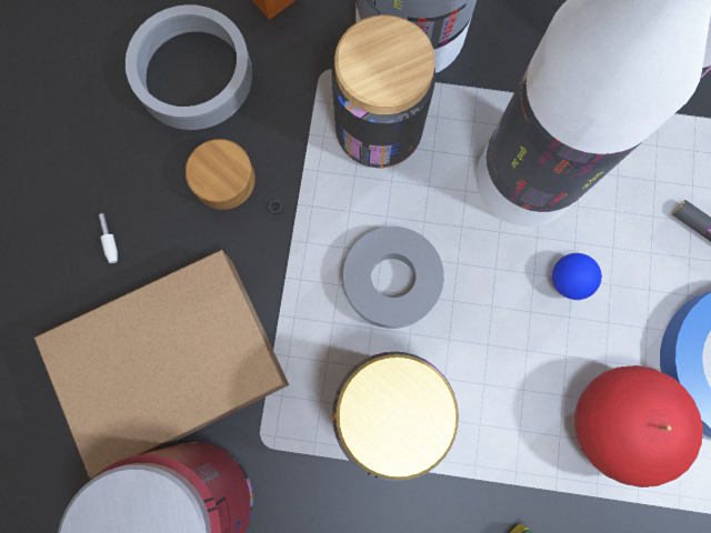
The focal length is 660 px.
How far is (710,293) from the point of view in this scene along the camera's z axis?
1.505 feet

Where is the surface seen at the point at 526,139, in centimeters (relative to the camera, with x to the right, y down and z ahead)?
(9.7, -7.2, 37.5)

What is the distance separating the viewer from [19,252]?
0.491m

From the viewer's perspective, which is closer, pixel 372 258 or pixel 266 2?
pixel 372 258

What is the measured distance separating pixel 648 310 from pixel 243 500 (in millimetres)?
314

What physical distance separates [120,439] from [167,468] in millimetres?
99

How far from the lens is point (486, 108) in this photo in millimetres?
512

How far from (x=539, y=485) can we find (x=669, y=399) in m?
0.110

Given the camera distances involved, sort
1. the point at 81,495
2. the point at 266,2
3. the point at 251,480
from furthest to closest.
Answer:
the point at 266,2
the point at 251,480
the point at 81,495

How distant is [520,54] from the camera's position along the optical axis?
0.523 meters

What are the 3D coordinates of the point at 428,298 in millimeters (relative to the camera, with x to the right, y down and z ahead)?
(51, 22, 463)

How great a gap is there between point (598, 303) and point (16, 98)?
0.472 m

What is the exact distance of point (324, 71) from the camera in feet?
1.699

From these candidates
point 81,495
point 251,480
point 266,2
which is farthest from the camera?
point 266,2

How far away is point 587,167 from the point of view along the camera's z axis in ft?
1.199

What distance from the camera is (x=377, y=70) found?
401mm

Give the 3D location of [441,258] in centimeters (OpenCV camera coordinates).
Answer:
(6.4, -0.6, 48.8)

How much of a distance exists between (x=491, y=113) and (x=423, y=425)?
0.266 meters

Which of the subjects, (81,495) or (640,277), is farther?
(640,277)

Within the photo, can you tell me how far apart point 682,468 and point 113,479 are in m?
0.329

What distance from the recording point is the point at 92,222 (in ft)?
1.625

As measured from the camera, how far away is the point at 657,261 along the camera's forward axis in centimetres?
48.8
